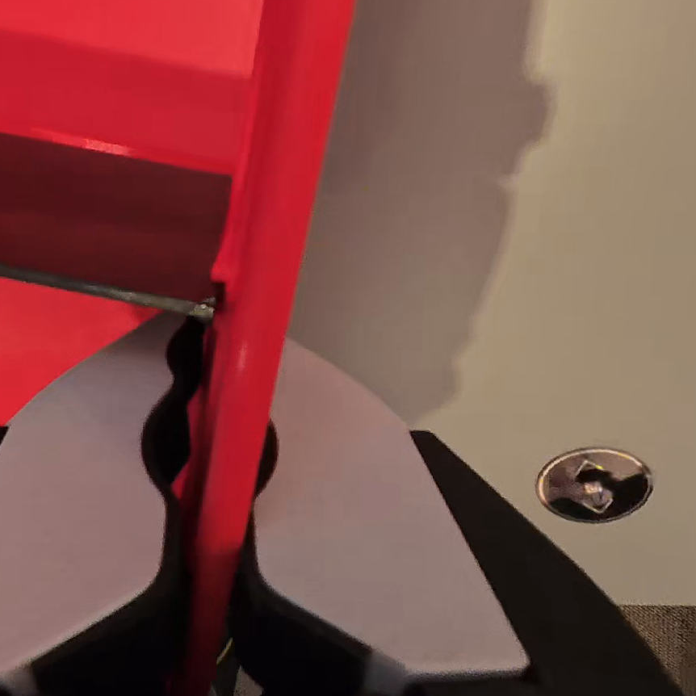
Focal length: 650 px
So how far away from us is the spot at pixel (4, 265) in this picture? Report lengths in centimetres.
Roughly 8.7cm.

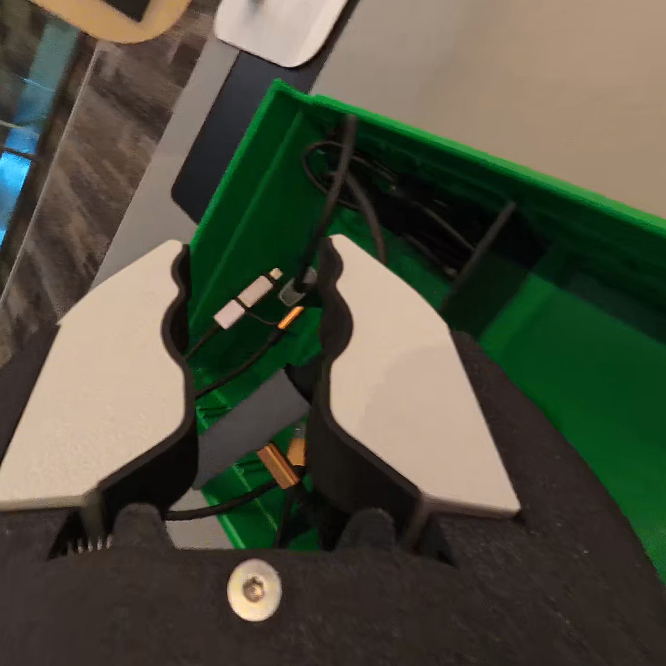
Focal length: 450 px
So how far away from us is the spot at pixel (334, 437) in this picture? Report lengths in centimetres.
Roughly 7.5cm.

